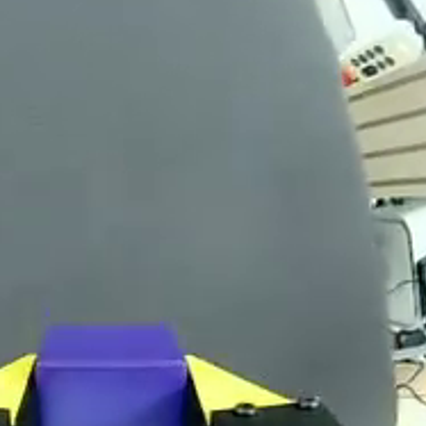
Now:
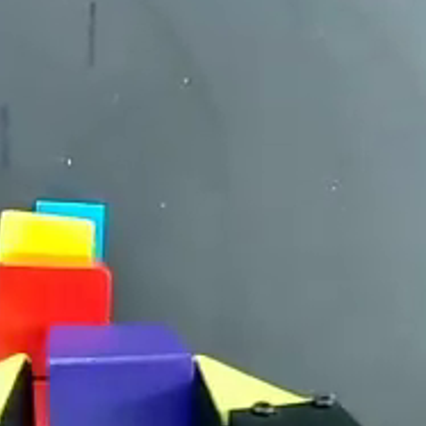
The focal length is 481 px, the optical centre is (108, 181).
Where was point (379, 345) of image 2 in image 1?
[62, 252]
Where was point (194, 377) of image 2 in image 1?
on the gripper
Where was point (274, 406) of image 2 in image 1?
on the gripper
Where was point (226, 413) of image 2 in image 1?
on the gripper
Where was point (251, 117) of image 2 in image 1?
out of view
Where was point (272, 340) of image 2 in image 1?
out of view
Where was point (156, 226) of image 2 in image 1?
out of view
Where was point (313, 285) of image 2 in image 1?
out of view
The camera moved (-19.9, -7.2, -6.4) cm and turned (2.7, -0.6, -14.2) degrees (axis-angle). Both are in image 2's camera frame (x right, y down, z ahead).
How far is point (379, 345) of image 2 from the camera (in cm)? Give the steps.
Same point in image 1: (62, 252)
Lens distortion: too large to triangulate
Estimated depth ~ 26.1 cm
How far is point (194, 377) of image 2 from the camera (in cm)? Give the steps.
Same point in image 1: it moves with the camera, so can't triangulate
Estimated depth ~ 9.6 cm
